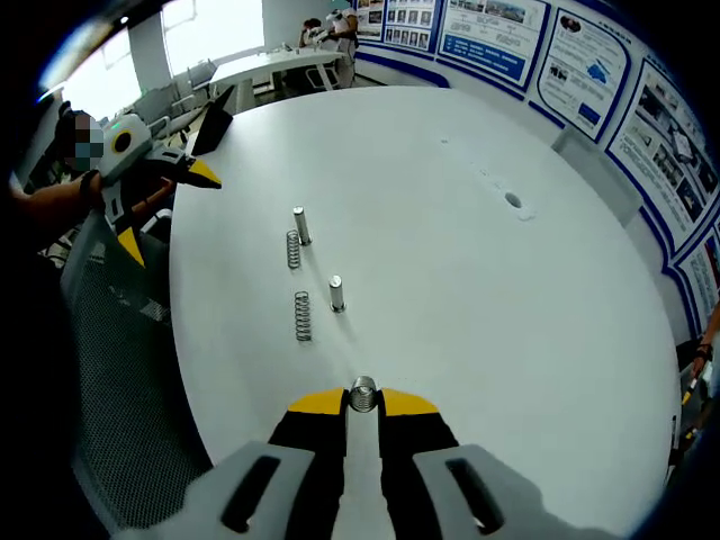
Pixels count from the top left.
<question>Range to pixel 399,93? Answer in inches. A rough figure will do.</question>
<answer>25</answer>
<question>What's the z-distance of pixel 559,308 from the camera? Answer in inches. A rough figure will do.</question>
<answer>11</answer>
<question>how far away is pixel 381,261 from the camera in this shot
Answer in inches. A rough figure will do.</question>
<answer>11</answer>
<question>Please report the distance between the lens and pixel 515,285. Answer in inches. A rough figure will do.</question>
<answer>11</answer>
